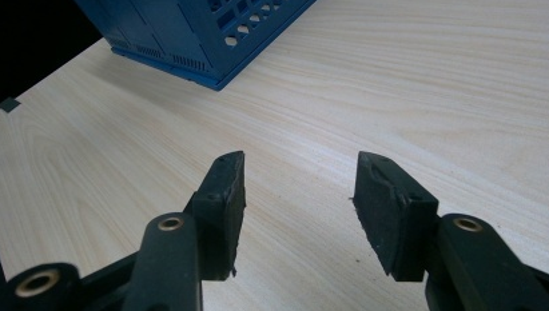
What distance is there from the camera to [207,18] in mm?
243

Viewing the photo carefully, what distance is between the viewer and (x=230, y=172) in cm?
8.6

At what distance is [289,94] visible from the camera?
0.799 feet

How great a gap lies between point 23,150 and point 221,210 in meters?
0.35

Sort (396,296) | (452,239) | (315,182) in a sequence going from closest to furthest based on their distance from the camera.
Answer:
(452,239) < (396,296) < (315,182)

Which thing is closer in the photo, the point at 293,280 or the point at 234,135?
the point at 293,280

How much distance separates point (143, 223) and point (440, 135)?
204 millimetres

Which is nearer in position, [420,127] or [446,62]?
[420,127]

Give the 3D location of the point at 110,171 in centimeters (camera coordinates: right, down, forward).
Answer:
(-14.0, 1.4, 24.7)

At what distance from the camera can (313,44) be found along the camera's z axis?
0.914ft

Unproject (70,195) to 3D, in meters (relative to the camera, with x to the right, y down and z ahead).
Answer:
(-0.172, 0.034, 0.242)

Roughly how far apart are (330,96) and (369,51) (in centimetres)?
6.1

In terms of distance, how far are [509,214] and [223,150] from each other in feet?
0.59

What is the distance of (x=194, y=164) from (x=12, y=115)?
31.6 cm

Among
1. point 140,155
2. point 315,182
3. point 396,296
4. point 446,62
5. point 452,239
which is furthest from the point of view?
point 140,155

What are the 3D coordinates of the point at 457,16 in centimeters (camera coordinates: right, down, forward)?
(15.4, -11.7, 24.2)

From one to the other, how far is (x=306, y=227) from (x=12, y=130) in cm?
38.4

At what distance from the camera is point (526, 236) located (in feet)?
0.44

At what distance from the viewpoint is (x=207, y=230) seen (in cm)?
7.3

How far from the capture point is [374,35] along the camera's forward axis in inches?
10.22

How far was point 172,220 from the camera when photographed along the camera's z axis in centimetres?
7.2

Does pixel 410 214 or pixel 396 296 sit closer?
pixel 410 214

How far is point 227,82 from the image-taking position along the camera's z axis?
277 millimetres
